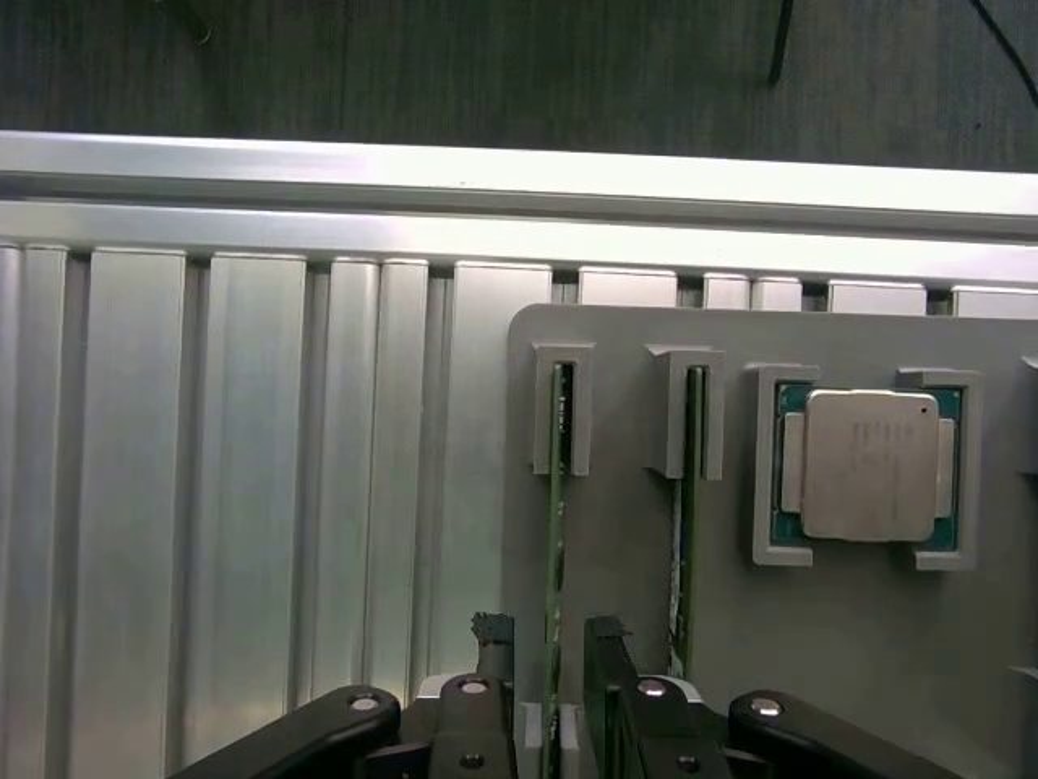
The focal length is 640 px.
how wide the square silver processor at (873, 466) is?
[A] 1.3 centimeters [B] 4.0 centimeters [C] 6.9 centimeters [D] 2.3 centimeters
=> B
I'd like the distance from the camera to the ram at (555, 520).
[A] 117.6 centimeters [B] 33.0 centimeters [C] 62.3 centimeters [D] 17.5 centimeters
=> D
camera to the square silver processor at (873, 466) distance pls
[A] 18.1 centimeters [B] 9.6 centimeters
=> A
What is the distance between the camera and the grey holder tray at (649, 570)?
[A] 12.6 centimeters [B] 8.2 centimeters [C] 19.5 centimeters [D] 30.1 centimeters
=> C
